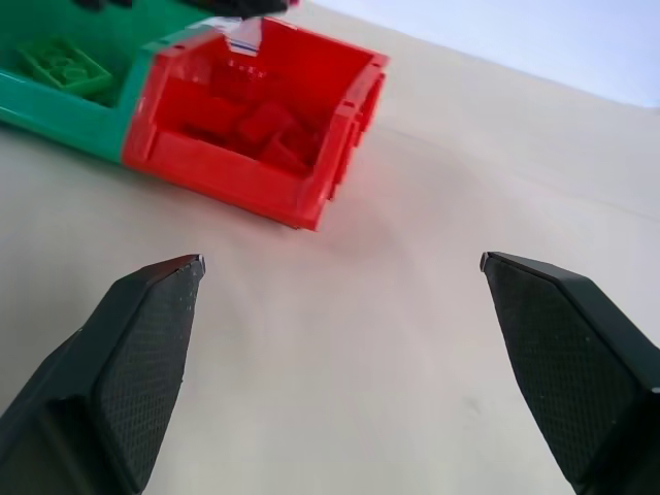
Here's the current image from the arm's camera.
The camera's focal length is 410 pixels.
Looking at this photo, would you say the surface at (519, 261) is nearer to the camera than the surface at (90, 334)?
A: No
B: Yes
A
Which of the surface at (368, 76) and the surface at (278, 386) is the camera farther from?
A: the surface at (368, 76)
B: the surface at (278, 386)
A
Can you measure the surface at (594, 325) to the surface at (526, 360)?
21mm
Give me the range from the camera to the surface at (598, 406).
A: 63mm
B: 125mm
A
The surface at (90, 334) to the surface at (519, 261), how far?
A: 45mm
B: 24mm
C: 84mm
C
